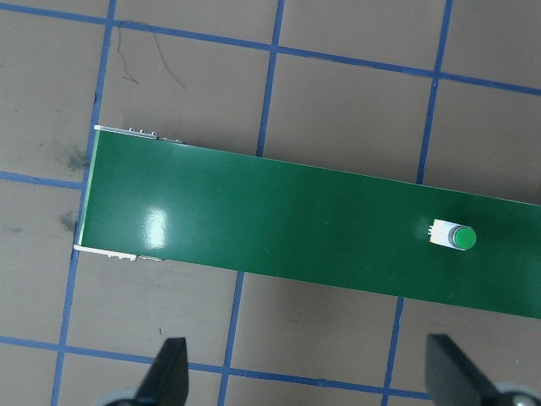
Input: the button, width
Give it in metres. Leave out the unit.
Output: 0.030
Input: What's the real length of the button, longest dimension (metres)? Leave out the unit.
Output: 0.061
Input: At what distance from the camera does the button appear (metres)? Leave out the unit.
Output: 0.472
